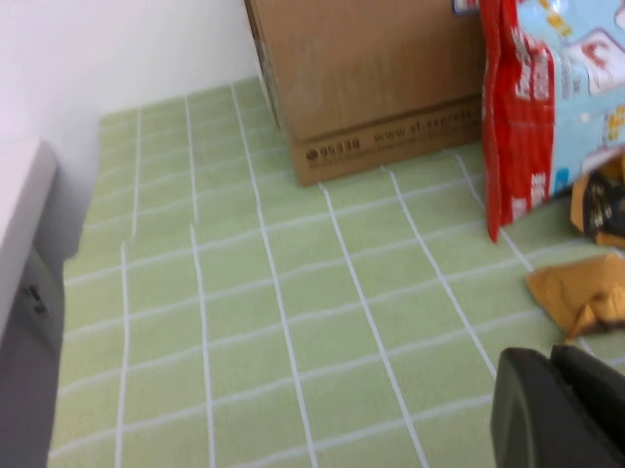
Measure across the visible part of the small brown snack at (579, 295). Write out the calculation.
True size ≈ 3.8 cm
Edges: (573, 262), (587, 332)
Size in the image = √((587 − 573)² + (332 − 262)²) = 71 px
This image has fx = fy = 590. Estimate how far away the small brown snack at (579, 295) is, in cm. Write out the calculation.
Distance = focal length × true size / size in the image = 590 × 3.8 / 71 = 31.6 cm
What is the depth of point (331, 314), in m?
0.347
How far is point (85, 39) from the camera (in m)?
0.562
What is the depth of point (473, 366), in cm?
30.3
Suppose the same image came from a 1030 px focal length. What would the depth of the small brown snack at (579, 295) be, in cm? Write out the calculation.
Distance = focal length × true size / size in the image = 1030 × 3.8 / 71 = 55.1 cm
